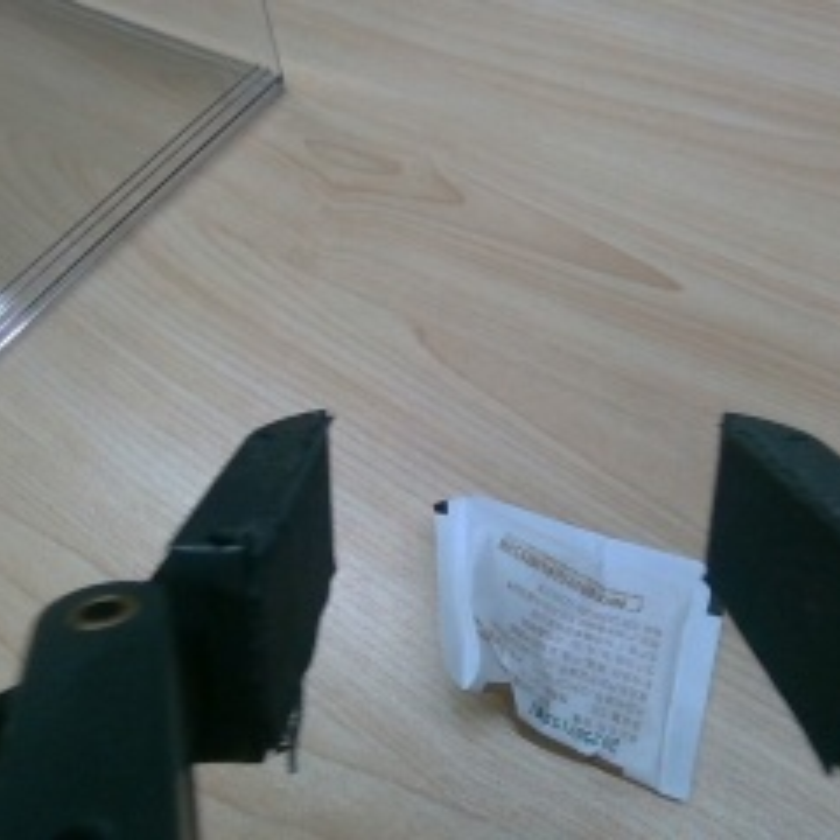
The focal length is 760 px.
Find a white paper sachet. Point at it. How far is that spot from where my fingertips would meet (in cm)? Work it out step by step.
Where the fingertips would meet: at (517, 463), depth ≈ 11.2 cm
White paper sachet: at (579, 621), depth ≈ 16.4 cm
Ahead = object depth − fingertip depth = 16.4 − 11.2 = 5.2 cm
Right of the fingertips ≈ 1.7 cm
Down from the fingertips ≈ 3.7 cm
Distance = √(ahead² + right² + down²) = √(5.2² + 1.7² + 3.7²) = 6.6 cm
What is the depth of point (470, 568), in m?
0.159
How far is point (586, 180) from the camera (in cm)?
24.1
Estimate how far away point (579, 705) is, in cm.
15.5
